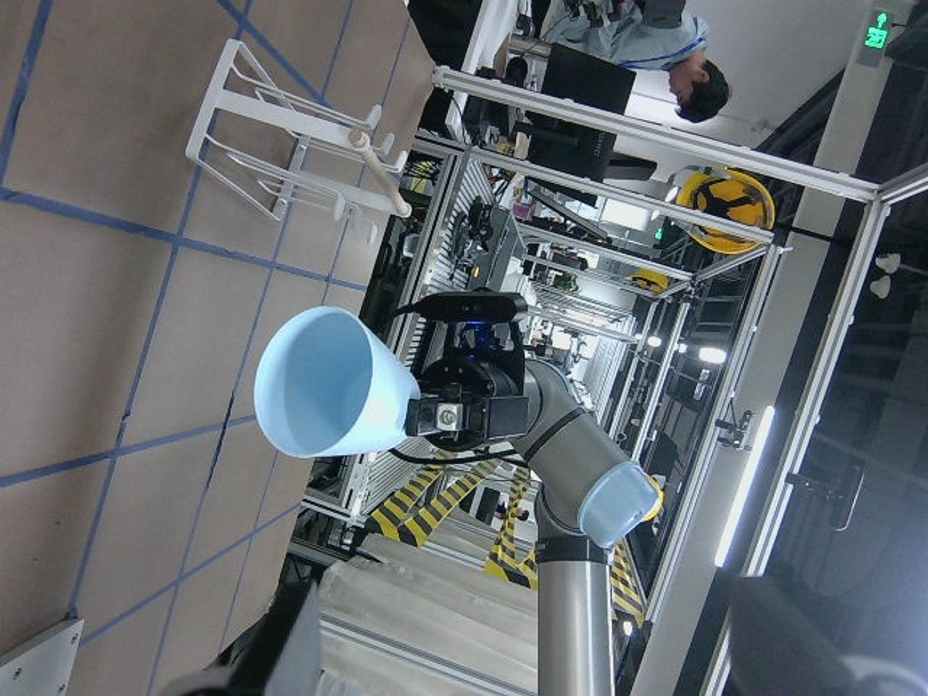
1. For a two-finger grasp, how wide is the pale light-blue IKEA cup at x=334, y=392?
8.7 centimetres.
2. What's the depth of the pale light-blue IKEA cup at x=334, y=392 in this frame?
38.1 centimetres.
